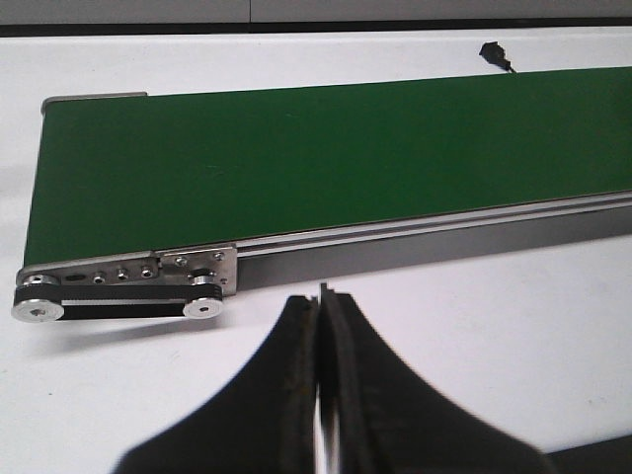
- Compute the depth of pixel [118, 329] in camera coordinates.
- That's 0.350 metres.
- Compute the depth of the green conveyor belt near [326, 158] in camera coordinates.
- That's 0.376 metres.
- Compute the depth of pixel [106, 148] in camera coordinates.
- That's 0.359 metres.
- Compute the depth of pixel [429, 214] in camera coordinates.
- That's 0.355 metres.
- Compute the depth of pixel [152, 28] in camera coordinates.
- That's 0.558 metres.
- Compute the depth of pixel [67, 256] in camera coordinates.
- That's 0.303 metres.
